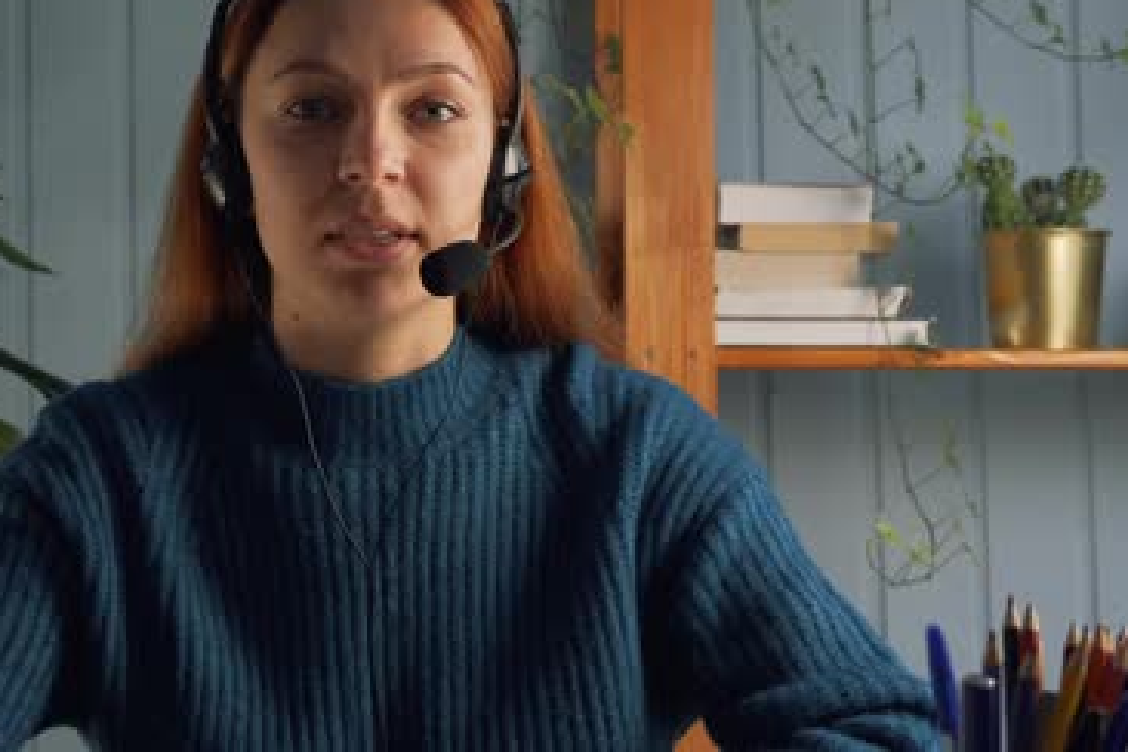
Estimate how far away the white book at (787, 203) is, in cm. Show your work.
Endpoints: (717, 203), (874, 203)
Actual size ~ 18.5 cm
Apparent size = 874 - 717 = 157 px
Focal length ~ 2000 px
Distance from the camera = focal length * actual size / apparent size = 2000 * 18.5 / 157 = 235.7 cm
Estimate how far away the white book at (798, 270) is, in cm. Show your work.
Endpoints: (715, 269), (862, 269)
Actual size ~ 17.2 cm
Apparent size = 862 - 715 = 147 px
Distance from the camera = focal length * actual size / apparent size = 2000 * 17.2 / 147 = 234.0 cm
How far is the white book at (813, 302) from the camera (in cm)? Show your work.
Endpoints: (716, 304), (907, 302)
Actual size ~ 22.2 cm
Apparent size = sqrt((907 - 716)**2 + (304 - 302)**2) = 191 px
Distance from the camera = focal length * actual size / apparent size = 2000 * 22.2 / 191 = 232.5 cm
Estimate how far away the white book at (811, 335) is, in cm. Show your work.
Endpoints: (716, 332), (930, 332)
Actual size ~ 24.9 cm
Apparent size = 930 - 716 = 214 px
Distance from the camera = focal length * actual size / apparent size = 2000 * 24.9 / 214 = 232.7 cm
